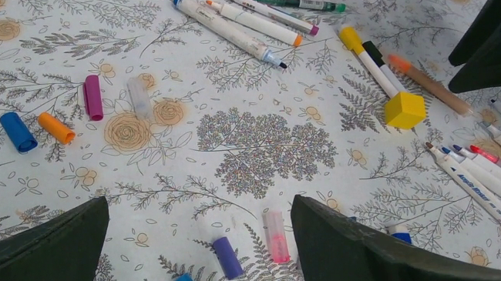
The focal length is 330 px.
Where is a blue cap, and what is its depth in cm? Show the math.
Location: (22, 139)
Edges: (5, 114), (30, 149)
Size in pixels = sqrt((30 - 5)^2 + (149 - 114)^2) = 43 px
Physical size: about 3.4 cm
Depth = focal length * physical size / size in pixels = 330 * 3.4 / 43 = 26.1 cm
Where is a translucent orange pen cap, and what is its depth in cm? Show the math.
Location: (399, 63)
Edges: (387, 56), (408, 69)
Size in pixels = sqrt((408 - 387)^2 + (69 - 56)^2) = 25 px
Physical size: about 2.7 cm
Depth = focal length * physical size / size in pixels = 330 * 2.7 / 25 = 35.6 cm
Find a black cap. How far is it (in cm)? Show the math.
Location: (372, 51)
Edges: (365, 41), (383, 64)
Size in pixels = sqrt((383 - 365)^2 + (64 - 41)^2) = 29 px
Physical size: about 3.3 cm
Depth = focal length * physical size / size in pixels = 330 * 3.3 / 29 = 37.6 cm
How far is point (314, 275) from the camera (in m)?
0.118
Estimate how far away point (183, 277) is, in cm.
23.4
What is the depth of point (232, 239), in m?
0.260
